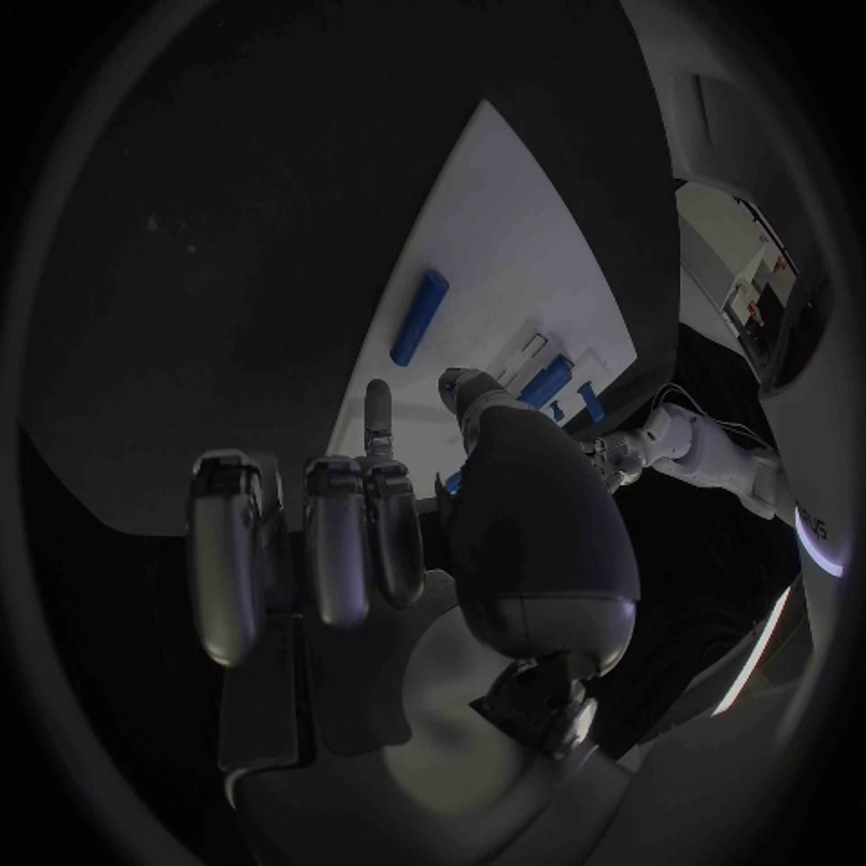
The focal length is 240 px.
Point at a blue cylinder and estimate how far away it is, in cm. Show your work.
Location: (433, 287)
Endpoints: (396, 363), (440, 274)
Span in the image = √((440 − 396)² + (363 − 274)²) = 99 px
Actual span ≈ 5.1 cm
Depth = focal length × actual span / span in the image = 240 × 5.1 / 99 = 12.4 cm
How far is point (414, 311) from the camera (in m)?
0.127
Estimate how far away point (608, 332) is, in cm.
21.1
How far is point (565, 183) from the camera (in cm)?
9.5
